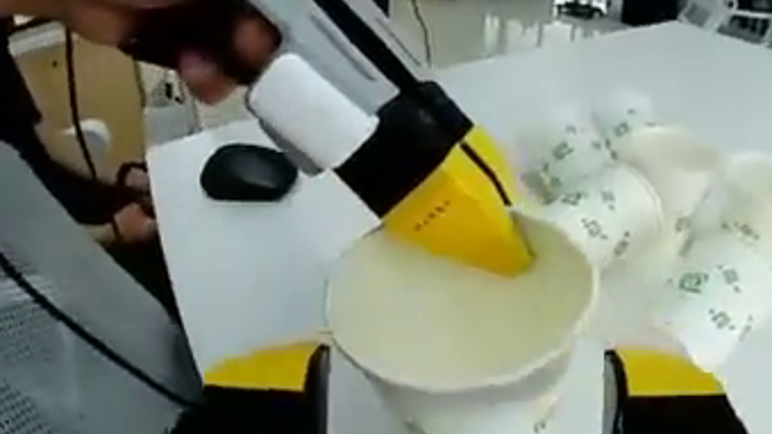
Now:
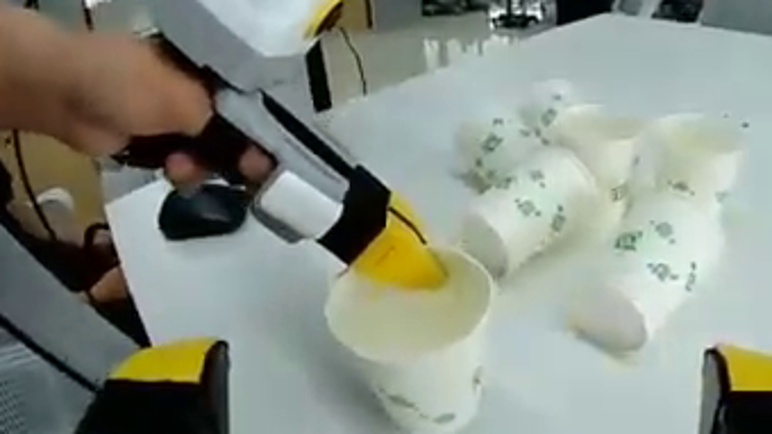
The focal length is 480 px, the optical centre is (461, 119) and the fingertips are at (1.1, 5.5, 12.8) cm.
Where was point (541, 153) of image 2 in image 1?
[611, 170]
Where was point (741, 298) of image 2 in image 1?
out of view
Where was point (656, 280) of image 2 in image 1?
[714, 328]
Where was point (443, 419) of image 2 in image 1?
out of view
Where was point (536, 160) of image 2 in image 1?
[607, 177]
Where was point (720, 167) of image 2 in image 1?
out of view
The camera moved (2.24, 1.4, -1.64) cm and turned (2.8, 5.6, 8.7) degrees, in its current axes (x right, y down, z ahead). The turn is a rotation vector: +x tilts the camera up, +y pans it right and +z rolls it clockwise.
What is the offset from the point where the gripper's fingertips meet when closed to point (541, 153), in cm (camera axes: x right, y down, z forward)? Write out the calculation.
In image 1: (611, 170)
Lens distortion: too large to triangulate
Depth by eye ≈ 35.0 cm
Right of the camera = (x - centre x) * depth / focal length = (541 - 461) * 35.0 / 480 = 5.8 cm
Down from the camera = (y - centre y) * depth / focal length = (153 - 119) * 35.0 / 480 = 2.5 cm
Offset = (right, down, depth) - fingertips = (5.8, 2.5, 35.0) - (1.1, 5.5, 12.8) = (4.7, -3.0, 22.2) cm
Between the fingers? no
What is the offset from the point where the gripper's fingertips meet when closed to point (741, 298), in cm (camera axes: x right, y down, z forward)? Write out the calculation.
In image 1: out of view, so can't triangulate
Depth by eye ≈ 26.8 cm
Right of the camera ≈ 18.9 cm
Down from the camera ≈ 12.1 cm
Offset = (right, down, depth) - fingertips = (18.9, 12.1, 26.8) - (1.1, 5.5, 12.8) = (17.8, 6.6, 14.0) cm
Between the fingers? no
